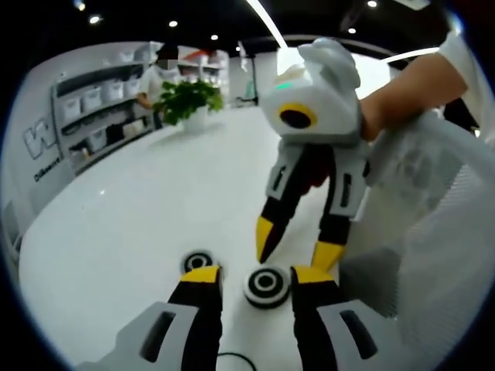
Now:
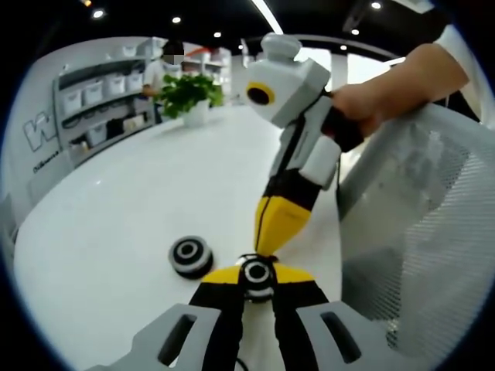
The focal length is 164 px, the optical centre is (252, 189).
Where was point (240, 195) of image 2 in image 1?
[243, 206]
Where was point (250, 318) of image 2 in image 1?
[257, 323]
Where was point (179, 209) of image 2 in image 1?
[185, 220]
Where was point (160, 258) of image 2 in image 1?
[167, 268]
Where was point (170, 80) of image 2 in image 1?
[169, 87]
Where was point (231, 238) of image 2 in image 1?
[237, 249]
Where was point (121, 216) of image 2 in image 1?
[129, 228]
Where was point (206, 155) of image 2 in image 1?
[208, 164]
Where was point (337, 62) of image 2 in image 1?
hidden
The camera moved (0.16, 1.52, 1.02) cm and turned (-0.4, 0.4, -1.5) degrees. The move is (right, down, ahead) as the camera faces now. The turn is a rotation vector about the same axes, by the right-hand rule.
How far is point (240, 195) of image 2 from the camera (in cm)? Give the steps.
Same point in image 1: (243, 206)
Lens distortion: small
With the camera's turn undone = (243, 206) rotated by (0.4, -0.4, 1.5) degrees = (241, 205)
Shift in y = 205 - 195 = 10 px
Pixels from centre = 205 - 189 = 16 px
Depth = (focal length * move down - pixels from centre * move ahead) / shift = (164 * 1.52 - 16 * 1.02) / 10 = (249.28 - 16.32) / 10 = 232.96 / 10 = 23.3 cm
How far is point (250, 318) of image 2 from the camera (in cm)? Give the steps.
Same point in image 1: (257, 323)
Lens distortion: too large to triangulate
Estimated depth ≈ 10.1 cm
